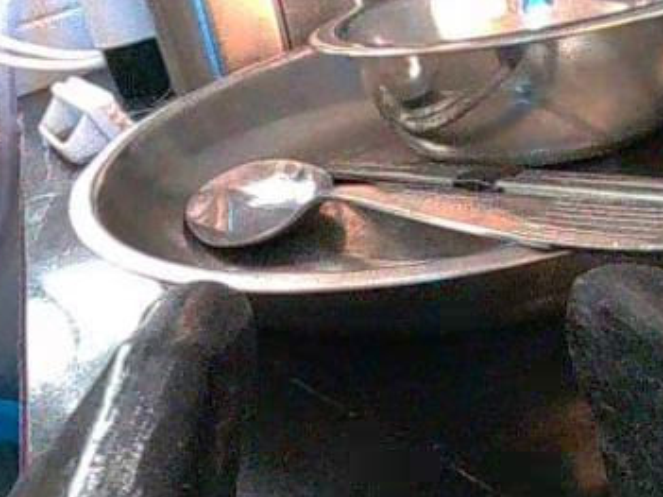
What distance separates the point at (x=401, y=97) from the camera? No need to be exact. Say it as you would aloud.
Two hundred two millimetres
Looking at this photo, what's the depth of the point at (x=407, y=34)? No need to be exact. Say it as you would aloud.
Two hundred fifty-two millimetres
Is it more than 90 millimetres from the camera to the point at (x=503, y=131)?
Yes
I'm checking: the point at (x=344, y=373) further than 98 millimetres from the camera?
Yes
Depth to the point at (x=348, y=492), please. No need to be exact. Say it as you would aloud.
One hundred twenty-four millimetres
How much extra depth does the point at (x=59, y=38) have over the point at (x=648, y=201)? No need to be exact. Say it as you would aloud.
Three hundred seventy-five millimetres
